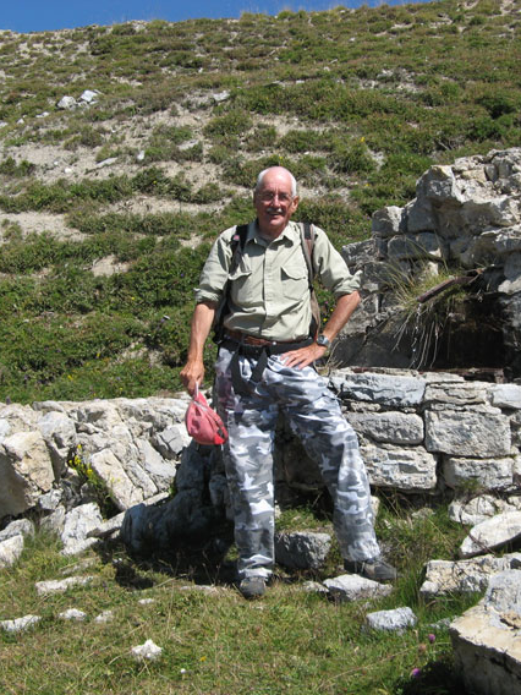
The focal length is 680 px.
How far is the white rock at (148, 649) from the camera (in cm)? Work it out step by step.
Endpoints: (131, 649), (162, 649)
True span ≈ 15.2 cm
Span in the image = 162 - 131 = 31 px
Distance = focal length · true span / span in the image = 680 · 15.2 / 31 = 333.4 cm
